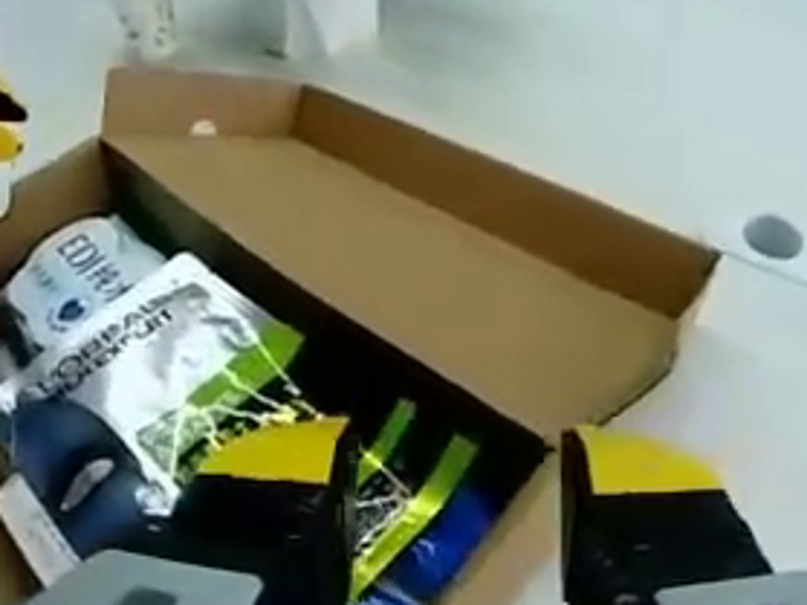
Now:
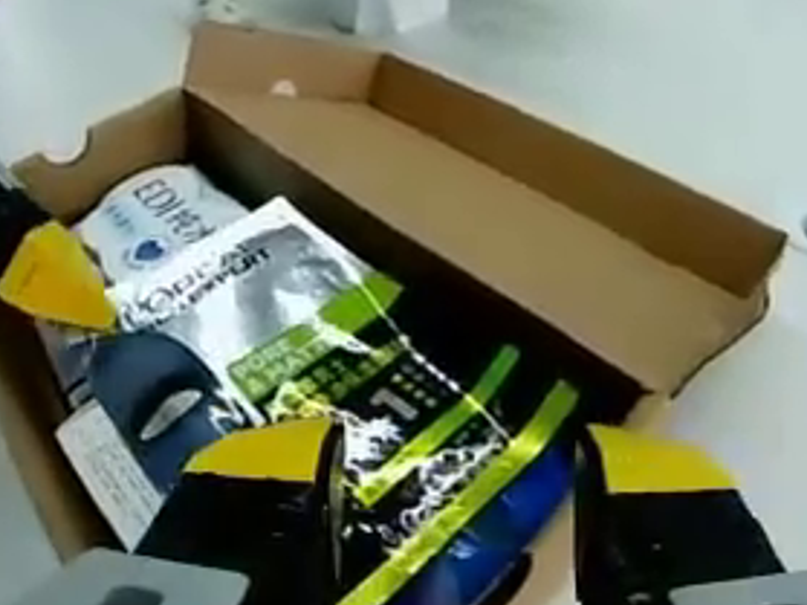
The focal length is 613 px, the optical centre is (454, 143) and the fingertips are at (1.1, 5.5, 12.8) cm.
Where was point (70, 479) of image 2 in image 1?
[6, 541]
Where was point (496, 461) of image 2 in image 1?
[400, 517]
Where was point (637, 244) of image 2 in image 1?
[567, 270]
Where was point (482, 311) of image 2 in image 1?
[378, 365]
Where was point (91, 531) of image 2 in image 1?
[26, 589]
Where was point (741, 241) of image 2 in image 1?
[670, 263]
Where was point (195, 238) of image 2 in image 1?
[113, 296]
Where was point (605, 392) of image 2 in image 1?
[507, 445]
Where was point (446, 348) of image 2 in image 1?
[346, 404]
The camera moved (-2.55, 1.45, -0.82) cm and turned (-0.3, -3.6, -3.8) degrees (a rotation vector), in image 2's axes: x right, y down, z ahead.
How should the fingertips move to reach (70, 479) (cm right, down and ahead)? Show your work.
In image 1: (6, 541)
Lens distortion: too large to triangulate
Depth ~ 15.5 cm
Right of the camera ~ -13.0 cm
Down from the camera ~ 11.4 cm
Offset = (right, down, depth) - fingertips = (-13.0, 11.4, 15.5) - (1.1, 5.5, 12.8) = (-14.1, 5.9, 2.7) cm
Between the fingers? no
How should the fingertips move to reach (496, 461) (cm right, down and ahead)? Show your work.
In image 1: (400, 517)
Lens distortion: too large to triangulate
Depth ~ 16.4 cm
Right of the camera ~ 1.2 cm
Down from the camera ~ 9.4 cm
Offset = (right, down, depth) - fingertips = (1.2, 9.4, 16.4) - (1.1, 5.5, 12.8) = (0.1, 3.9, 3.6) cm
Between the fingers? no
